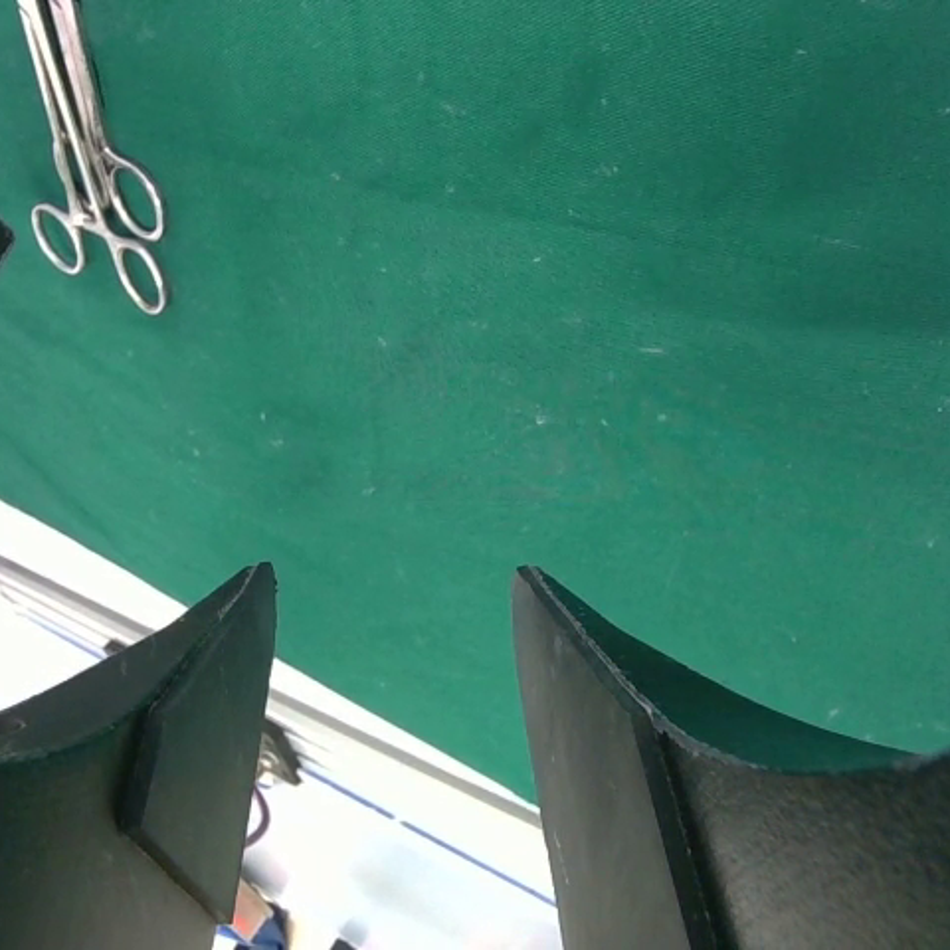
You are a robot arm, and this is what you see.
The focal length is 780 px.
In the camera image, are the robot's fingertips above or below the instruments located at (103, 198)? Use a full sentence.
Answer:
In the camera image, the robot's fingertips are below the instruments located at (103, 198).
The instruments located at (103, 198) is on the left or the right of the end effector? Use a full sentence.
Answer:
The instruments located at (103, 198) lies to the gripper's left.
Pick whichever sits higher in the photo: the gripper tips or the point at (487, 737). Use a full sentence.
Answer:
The gripper tips are higher in the photo.
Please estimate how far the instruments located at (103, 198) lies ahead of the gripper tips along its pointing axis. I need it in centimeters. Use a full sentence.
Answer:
The forward distance from the fingertips along the approach axis to the instruments located at (103, 198) is 16.8cm.
